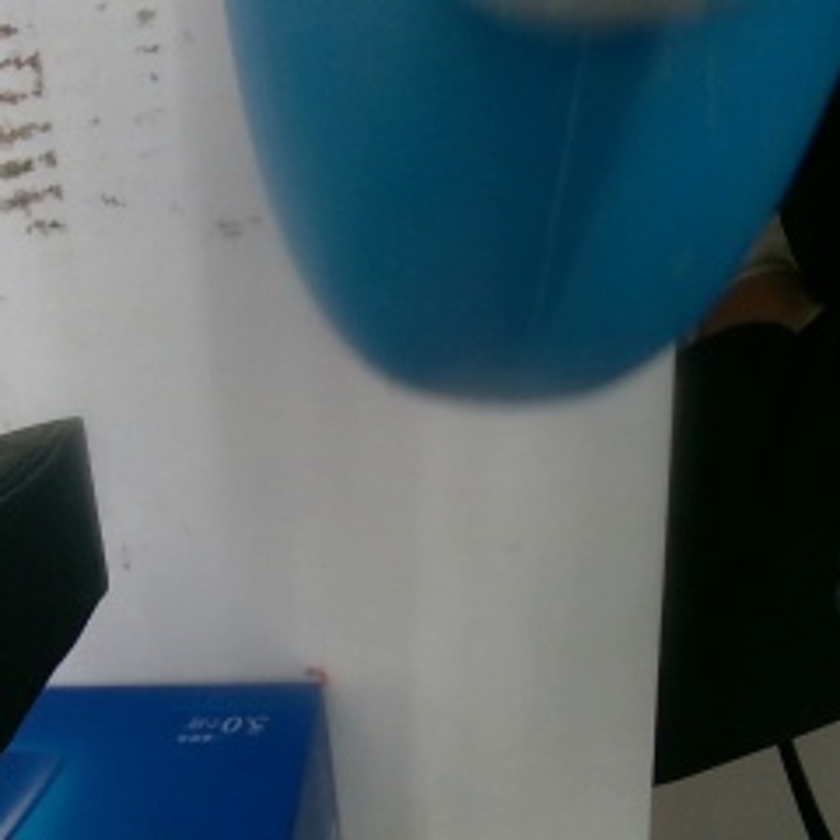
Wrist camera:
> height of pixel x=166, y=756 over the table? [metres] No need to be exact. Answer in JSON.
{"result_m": 0.05}
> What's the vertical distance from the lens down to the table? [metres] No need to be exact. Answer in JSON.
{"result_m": 0.28}
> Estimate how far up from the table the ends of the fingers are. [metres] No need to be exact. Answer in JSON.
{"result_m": 0.18}
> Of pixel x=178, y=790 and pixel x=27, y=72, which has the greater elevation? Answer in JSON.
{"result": "pixel x=178, y=790"}
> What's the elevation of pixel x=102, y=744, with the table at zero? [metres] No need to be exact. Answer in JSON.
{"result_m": 0.04}
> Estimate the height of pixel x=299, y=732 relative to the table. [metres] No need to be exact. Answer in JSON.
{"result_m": 0.04}
